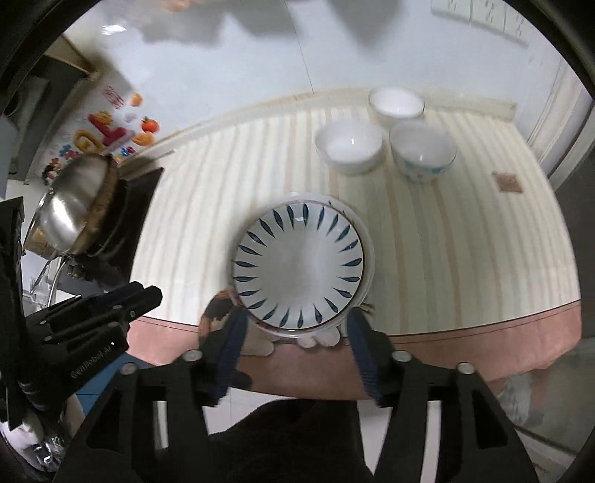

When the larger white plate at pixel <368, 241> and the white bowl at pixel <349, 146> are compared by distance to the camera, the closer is the larger white plate.
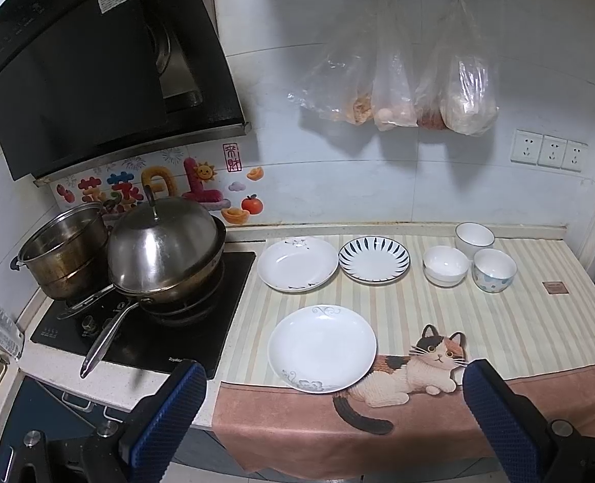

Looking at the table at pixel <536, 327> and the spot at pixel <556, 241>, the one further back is the spot at pixel <556, 241>.
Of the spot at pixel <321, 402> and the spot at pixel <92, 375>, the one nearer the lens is the spot at pixel <321, 402>.
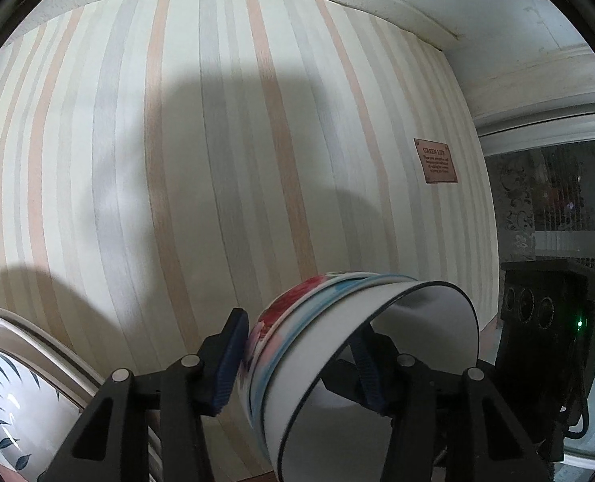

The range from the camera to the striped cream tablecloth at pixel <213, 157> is 14.2 centimetres.
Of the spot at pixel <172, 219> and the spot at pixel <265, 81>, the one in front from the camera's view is the spot at pixel <172, 219>.
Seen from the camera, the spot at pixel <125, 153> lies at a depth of 11.8 centimetres.
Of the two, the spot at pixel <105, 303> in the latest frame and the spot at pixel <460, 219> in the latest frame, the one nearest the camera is the spot at pixel <105, 303> in the latest frame.
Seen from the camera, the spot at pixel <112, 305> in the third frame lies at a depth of 11.4 centimetres.
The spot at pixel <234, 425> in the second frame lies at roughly 48.2 centimetres from the camera.
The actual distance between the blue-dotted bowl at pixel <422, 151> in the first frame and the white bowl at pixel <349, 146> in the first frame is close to 14.2 centimetres.
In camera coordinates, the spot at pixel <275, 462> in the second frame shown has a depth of 52.0 centimetres.
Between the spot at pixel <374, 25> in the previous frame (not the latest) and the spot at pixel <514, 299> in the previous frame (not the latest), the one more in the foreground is the spot at pixel <374, 25> in the previous frame (not the latest).
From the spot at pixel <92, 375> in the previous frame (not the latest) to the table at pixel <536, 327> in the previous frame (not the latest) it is 104.5 centimetres.
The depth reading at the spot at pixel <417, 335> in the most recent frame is 11.7 centimetres.
